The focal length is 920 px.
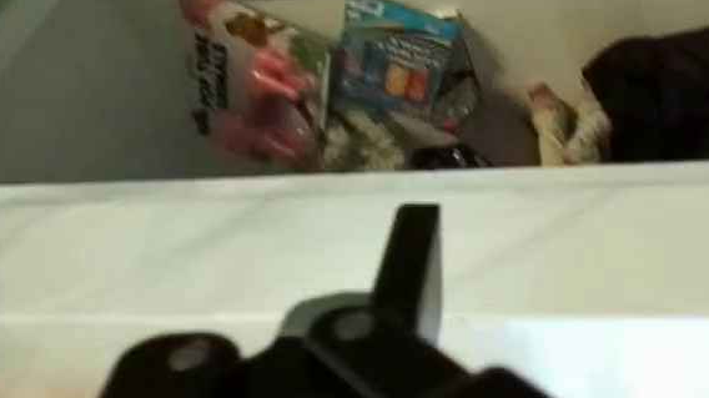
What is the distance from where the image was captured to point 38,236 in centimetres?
42.6

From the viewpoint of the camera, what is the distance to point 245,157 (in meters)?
0.68

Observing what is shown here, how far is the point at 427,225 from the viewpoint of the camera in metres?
0.15

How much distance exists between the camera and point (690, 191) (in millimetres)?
338

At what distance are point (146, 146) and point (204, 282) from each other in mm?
281

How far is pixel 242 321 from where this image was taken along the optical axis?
0.36 meters

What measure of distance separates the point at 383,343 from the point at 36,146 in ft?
1.59

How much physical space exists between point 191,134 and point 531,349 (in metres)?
0.41

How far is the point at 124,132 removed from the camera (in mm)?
623

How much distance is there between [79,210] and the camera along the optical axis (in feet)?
1.41

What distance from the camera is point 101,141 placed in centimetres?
60.7

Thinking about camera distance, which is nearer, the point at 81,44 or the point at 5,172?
the point at 5,172

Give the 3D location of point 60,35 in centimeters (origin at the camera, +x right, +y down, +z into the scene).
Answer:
(-17.0, -9.8, 57.3)

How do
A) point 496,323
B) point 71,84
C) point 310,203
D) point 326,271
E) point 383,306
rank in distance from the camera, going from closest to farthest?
point 383,306, point 496,323, point 326,271, point 310,203, point 71,84

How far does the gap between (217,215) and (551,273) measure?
0.483 feet

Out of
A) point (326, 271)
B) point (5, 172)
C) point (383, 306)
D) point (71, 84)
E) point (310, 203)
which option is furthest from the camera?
point (71, 84)

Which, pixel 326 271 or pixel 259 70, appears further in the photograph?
pixel 259 70

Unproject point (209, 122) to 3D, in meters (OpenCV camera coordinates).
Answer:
(-0.100, -0.054, 0.669)

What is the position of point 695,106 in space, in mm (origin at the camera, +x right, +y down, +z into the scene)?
(204, -55, 524)

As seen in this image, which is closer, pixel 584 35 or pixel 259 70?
pixel 584 35

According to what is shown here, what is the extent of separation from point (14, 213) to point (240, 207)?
0.351 ft

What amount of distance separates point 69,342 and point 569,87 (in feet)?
1.16

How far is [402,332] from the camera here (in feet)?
0.38
